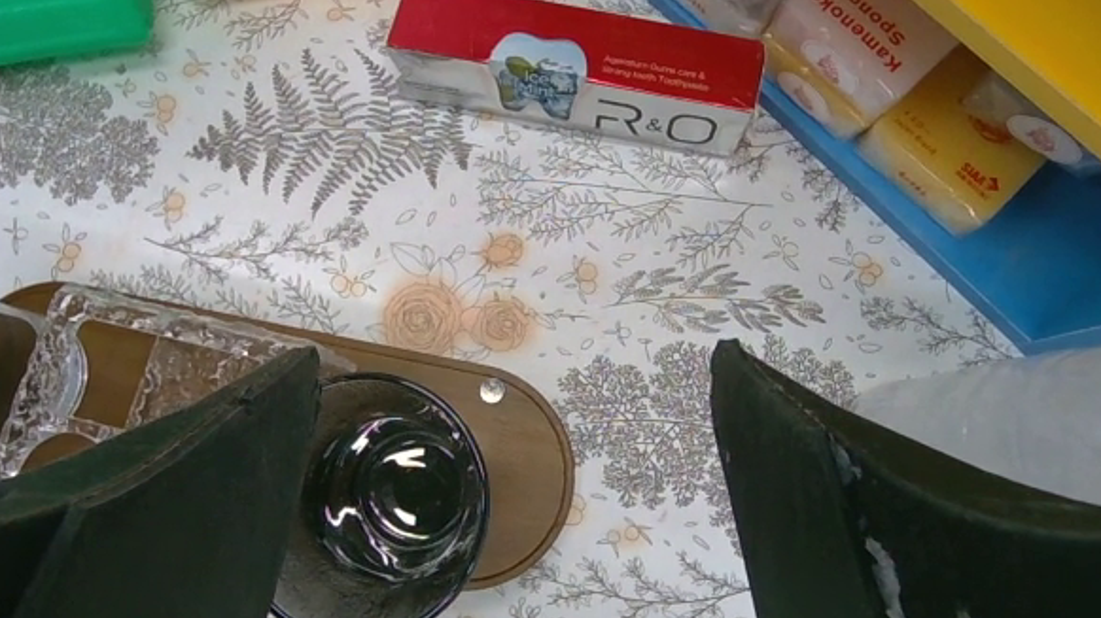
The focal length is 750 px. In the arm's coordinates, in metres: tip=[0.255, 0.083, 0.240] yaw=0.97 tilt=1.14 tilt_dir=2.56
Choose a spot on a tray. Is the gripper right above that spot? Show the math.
Tray: pixel (517, 431)
Spot straight below the gripper: (538, 428)
Error right in the image ≈ -0.010 m
Error up in the image ≈ -0.002 m
Image right, in the arm's axes = (cos(yaw), sin(yaw)) = (cos(0.97), sin(0.97)) = (0.565, 0.825)
Image up, in the arm's axes = (-sin(yaw), cos(yaw)) = (-0.825, 0.565)
Move = error right · image right + error up · image up = -0.010 · (0.565, 0.825) + (-0.002) · (-0.825, 0.565) = (-0.004, -0.009) m
Goal = tip + move = (0.255, 0.083) + (-0.004, -0.009) = (0.251, 0.074) m
Length of the move = √((-0.004)² + (-0.009)²) = 0.010 m
Lined up (within 0.02 m)? 0.010 < 0.02, so yes
